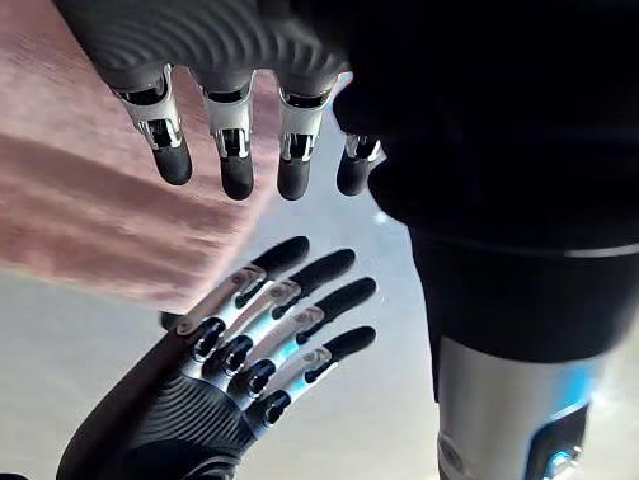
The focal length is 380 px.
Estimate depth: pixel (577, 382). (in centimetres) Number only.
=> 6.3
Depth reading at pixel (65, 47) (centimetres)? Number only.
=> 15.8
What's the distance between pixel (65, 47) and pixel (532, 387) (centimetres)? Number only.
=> 19.9
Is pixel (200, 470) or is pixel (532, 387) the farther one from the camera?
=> pixel (200, 470)
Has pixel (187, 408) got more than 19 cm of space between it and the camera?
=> no
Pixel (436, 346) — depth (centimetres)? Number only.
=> 7.4
